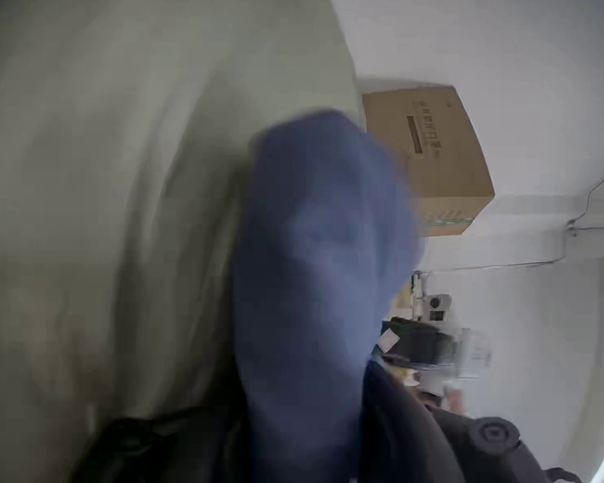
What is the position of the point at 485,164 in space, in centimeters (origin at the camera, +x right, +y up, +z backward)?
(73.1, 31.9, -70.4)

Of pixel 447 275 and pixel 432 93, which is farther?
pixel 447 275

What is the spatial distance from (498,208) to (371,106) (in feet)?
7.486

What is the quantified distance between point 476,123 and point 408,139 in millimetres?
681

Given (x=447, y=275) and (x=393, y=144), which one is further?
(x=447, y=275)

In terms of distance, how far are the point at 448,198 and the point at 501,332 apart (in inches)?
114.21

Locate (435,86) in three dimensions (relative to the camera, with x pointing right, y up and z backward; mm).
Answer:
(650, 776, -851)

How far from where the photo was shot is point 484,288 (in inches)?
96.96

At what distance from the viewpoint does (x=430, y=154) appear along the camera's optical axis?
0.802 meters

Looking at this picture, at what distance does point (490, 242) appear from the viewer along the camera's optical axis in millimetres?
2484

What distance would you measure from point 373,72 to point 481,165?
0.624 meters

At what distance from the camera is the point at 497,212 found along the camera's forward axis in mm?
2150

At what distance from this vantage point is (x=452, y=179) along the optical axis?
747 millimetres

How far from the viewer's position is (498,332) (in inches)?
86.17

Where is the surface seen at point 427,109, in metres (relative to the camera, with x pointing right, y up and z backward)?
(0.569, 0.616, -0.851)

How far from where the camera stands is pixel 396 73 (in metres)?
0.834

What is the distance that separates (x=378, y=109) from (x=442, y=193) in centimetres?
51.1

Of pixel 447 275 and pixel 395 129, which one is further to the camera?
pixel 447 275

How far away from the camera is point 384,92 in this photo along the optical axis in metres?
0.952

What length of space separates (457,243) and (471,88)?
93.83 inches

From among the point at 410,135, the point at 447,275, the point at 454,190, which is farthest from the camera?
the point at 447,275

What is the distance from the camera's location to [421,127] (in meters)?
0.843

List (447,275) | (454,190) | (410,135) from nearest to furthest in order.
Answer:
(454,190), (410,135), (447,275)
